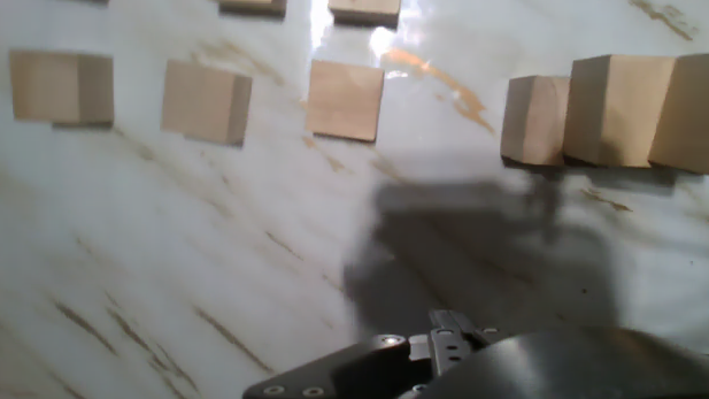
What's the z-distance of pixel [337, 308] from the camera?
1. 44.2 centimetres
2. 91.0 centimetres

1

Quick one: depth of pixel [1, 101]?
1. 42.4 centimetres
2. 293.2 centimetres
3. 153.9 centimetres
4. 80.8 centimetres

1

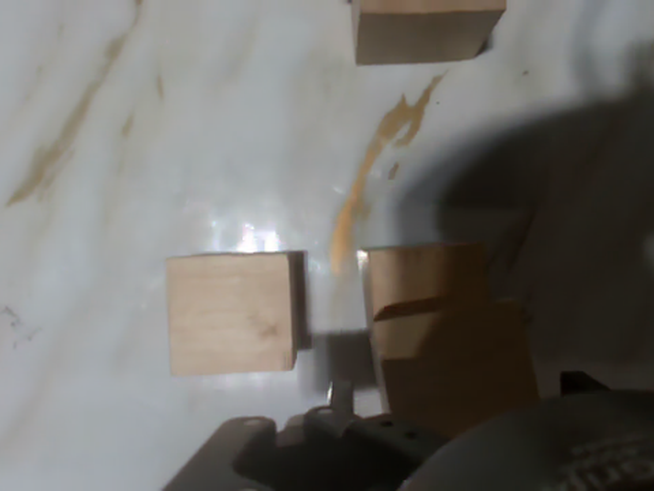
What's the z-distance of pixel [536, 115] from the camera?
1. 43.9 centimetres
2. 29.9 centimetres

2

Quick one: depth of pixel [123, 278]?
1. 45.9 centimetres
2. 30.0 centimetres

2

